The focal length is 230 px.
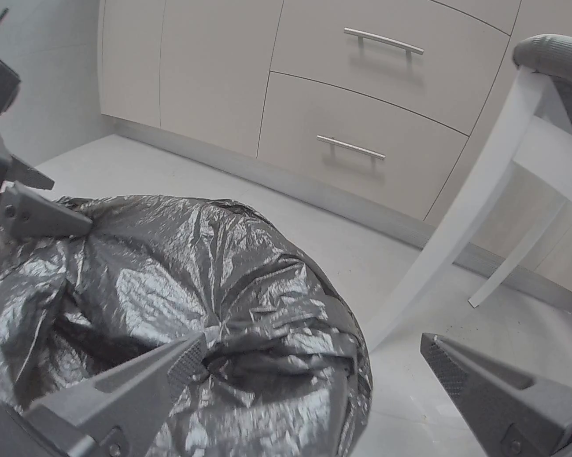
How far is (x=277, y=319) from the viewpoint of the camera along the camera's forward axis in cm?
11.4

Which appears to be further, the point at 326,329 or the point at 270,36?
the point at 270,36

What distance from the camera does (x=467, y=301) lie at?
17.98 inches

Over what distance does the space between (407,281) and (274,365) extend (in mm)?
190

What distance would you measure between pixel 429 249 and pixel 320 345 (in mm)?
163

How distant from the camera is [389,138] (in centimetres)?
43.1

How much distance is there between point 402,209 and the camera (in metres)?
0.50

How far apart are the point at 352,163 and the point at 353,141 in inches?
2.01

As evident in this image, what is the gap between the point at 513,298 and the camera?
0.48m

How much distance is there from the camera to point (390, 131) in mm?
422

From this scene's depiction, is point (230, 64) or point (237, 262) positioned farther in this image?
point (230, 64)

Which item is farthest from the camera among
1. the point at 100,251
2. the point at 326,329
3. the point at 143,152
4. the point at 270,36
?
the point at 143,152

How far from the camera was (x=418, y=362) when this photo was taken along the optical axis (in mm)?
336

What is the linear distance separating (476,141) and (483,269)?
0.41 m

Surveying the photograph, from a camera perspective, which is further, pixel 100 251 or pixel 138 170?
pixel 138 170

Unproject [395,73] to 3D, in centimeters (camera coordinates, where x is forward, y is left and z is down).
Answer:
(35.5, -20.6, -30.0)

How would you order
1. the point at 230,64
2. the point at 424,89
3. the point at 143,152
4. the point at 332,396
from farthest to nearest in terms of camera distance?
the point at 143,152, the point at 230,64, the point at 424,89, the point at 332,396

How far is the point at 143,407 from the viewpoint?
49mm

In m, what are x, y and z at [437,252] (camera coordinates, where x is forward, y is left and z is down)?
(0.191, -0.145, 0.024)

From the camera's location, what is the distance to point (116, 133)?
0.86 m

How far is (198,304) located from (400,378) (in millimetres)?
369

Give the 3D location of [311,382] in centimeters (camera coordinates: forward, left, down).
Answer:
(9.1, -1.0, 7.0)

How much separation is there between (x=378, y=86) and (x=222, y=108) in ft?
1.27
